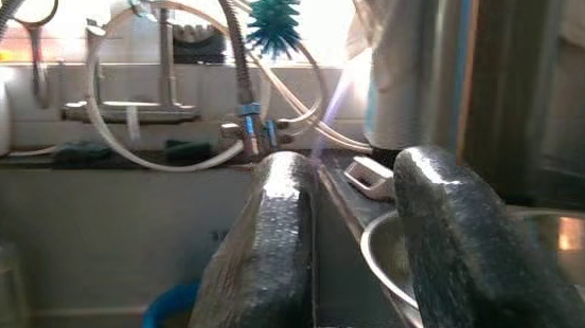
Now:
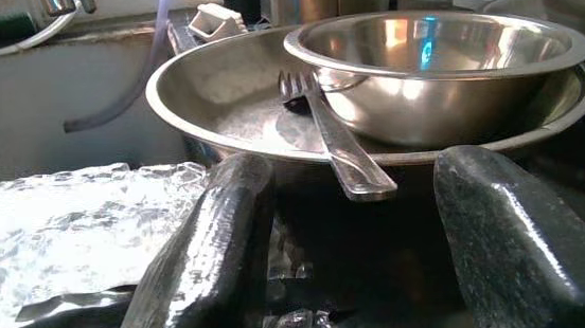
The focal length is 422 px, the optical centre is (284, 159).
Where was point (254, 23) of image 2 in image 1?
hidden
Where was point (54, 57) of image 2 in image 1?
[221, 178]
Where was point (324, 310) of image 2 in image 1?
out of view
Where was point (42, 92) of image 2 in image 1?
[204, 205]
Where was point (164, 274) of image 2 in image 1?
on the gripper
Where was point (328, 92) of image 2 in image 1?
hidden
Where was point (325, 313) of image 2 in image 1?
out of view
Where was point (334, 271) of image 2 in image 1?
out of view
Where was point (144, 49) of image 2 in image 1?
hidden
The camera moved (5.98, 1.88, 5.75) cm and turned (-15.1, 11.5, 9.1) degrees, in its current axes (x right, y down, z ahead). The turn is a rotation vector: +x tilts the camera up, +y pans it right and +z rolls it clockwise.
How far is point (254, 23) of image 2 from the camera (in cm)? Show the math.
Match in image 1: hidden, so can't triangulate
Estimated depth ≈ 42.5 cm
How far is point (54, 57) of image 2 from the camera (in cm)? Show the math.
Match in image 1: (221, 178)
Lens distortion: small
With the camera's turn undone = (221, 178) rotated by (15.1, -11.5, -9.1) degrees = (123, 81)
Shift in x = 123 - 54 = 69 px
Pixels from centre = 123 - 284 = -161 px
Depth = (focal length × move right - pixels from centre × move ahead) / shift = (422 × 5.98 - (-161) × 5.75) / 69 = (2523.56 - (-925.75)) / 69 = 3449.31 / 69 = 50.0 cm
